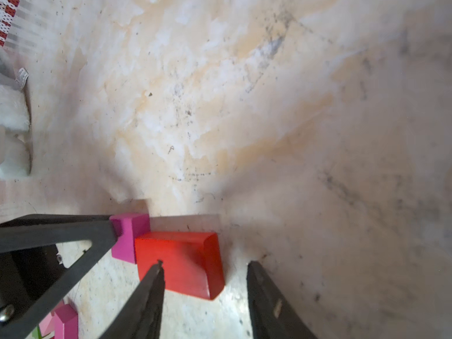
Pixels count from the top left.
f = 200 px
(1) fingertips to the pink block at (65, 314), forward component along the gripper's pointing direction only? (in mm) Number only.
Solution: 70
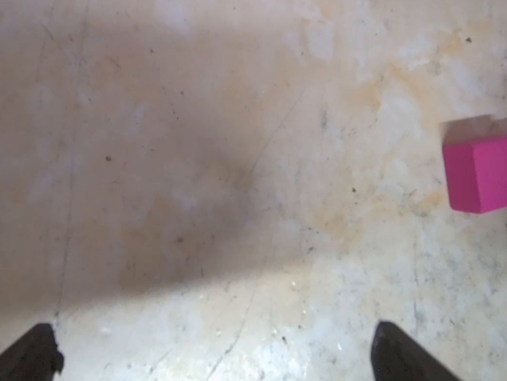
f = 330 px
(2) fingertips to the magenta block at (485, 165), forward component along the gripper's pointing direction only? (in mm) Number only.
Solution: 66
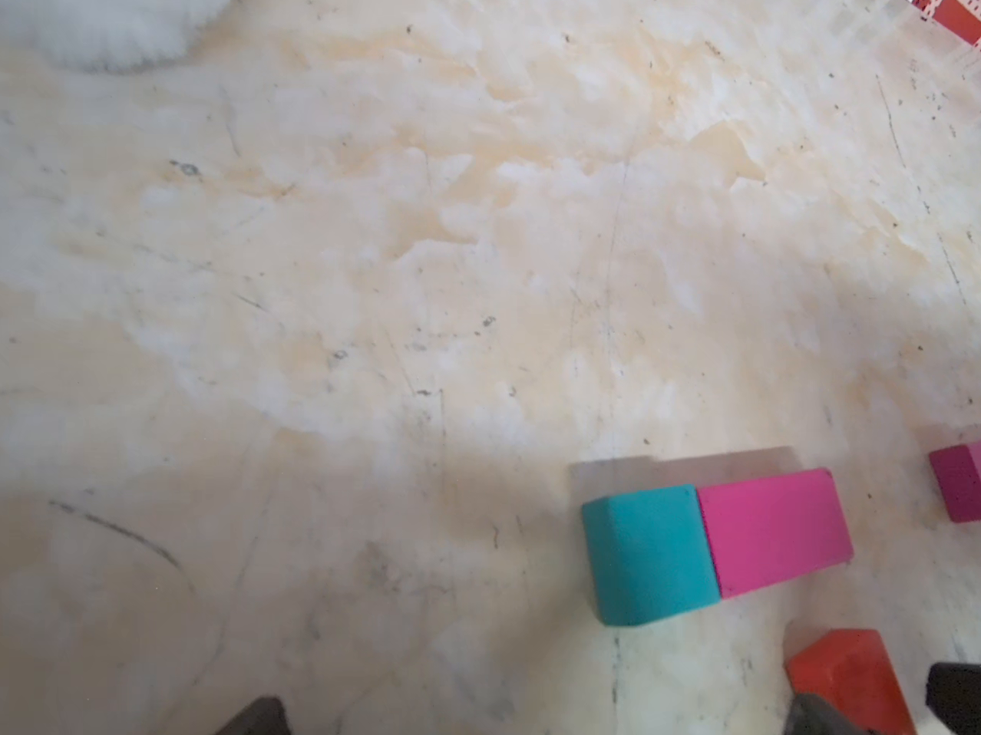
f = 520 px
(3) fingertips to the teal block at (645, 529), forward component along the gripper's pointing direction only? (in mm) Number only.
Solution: 44
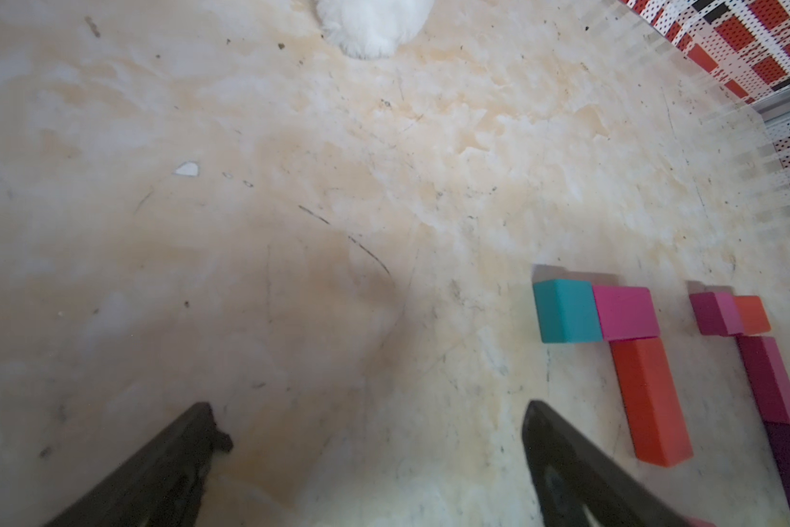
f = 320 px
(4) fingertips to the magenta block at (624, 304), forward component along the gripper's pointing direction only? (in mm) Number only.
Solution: 89
